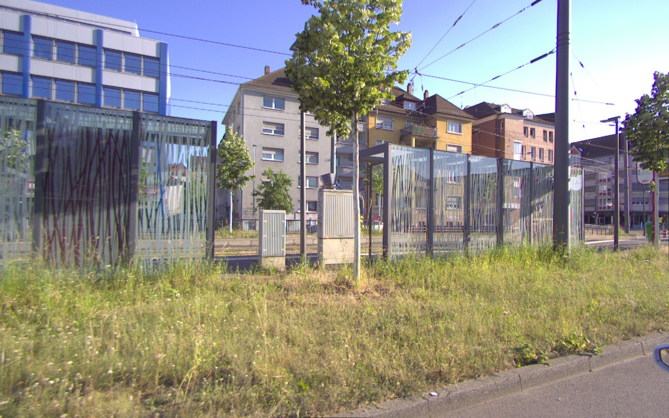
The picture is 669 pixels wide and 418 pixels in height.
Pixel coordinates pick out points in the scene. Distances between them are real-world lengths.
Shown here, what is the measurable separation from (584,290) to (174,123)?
24.9 ft

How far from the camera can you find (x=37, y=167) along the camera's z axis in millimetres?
5024

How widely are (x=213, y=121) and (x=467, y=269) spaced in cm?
547

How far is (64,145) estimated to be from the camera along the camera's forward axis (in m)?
5.27

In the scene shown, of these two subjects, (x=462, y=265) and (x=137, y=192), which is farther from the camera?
(x=462, y=265)

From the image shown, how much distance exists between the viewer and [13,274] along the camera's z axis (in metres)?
4.14

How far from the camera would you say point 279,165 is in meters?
34.7

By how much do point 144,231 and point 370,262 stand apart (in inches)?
159

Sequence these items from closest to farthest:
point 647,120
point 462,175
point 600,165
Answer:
point 462,175
point 647,120
point 600,165

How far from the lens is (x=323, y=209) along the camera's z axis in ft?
23.3

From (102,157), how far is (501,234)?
29.6ft

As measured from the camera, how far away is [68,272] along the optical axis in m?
4.70

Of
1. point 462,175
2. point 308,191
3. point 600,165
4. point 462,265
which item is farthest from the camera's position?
point 600,165

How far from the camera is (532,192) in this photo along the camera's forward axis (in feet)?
32.9

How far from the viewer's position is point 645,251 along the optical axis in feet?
32.7

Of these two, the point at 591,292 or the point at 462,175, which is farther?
the point at 462,175

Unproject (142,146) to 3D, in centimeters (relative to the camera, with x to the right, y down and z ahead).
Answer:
(-316, -101, 557)

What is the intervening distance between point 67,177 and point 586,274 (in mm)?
9532

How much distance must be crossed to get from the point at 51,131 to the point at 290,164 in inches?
1343

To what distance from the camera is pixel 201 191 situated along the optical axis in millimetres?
5976

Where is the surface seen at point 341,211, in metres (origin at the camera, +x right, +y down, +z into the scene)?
(0.09, -0.01, 7.24)

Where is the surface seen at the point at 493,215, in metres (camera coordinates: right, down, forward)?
(4.15, 0.10, 9.08)

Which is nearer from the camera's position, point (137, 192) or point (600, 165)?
point (137, 192)
